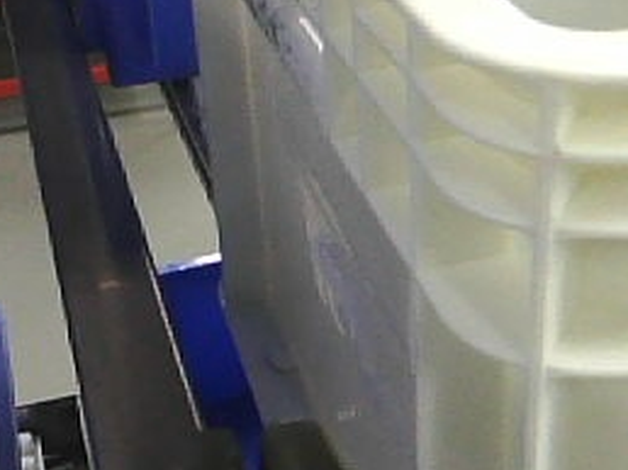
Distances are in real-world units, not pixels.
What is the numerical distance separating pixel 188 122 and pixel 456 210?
44.8 centimetres

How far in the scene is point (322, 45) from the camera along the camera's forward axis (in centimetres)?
23.9

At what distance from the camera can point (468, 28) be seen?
0.17 metres

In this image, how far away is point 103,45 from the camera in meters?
0.63

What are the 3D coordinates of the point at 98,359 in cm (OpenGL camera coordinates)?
(-7.5, -4.3, -41.5)

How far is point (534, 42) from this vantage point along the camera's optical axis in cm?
16.5

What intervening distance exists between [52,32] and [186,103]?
9.0 centimetres

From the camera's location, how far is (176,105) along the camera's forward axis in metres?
0.64

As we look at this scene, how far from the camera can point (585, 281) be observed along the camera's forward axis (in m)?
0.18

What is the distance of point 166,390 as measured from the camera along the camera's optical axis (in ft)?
1.32

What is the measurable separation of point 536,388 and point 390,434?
84 mm

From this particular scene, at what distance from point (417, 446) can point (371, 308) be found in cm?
3.3

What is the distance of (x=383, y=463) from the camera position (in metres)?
0.28

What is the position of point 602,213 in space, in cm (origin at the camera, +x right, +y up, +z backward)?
(4.1, 0.3, -17.5)

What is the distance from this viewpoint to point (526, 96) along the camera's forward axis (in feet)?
0.54

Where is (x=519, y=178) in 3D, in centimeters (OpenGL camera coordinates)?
(3.0, 0.8, -17.6)
